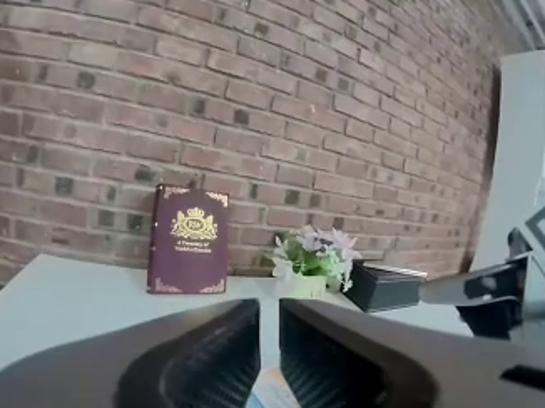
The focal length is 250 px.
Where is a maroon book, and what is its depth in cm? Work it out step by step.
Location: (189, 228)
Edges: (186, 293), (189, 190)
Span in the image = √((189 − 186)² + (293 − 190)²) = 103 px
Physical span ≈ 21.6 cm
Depth = focal length × physical span / span in the image = 250 × 21.6 / 103 = 52.4 cm
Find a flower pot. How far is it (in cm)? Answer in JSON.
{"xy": [301, 285], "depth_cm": 52.3}
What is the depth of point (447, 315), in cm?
57.6
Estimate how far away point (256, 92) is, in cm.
61.5
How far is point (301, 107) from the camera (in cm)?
66.7
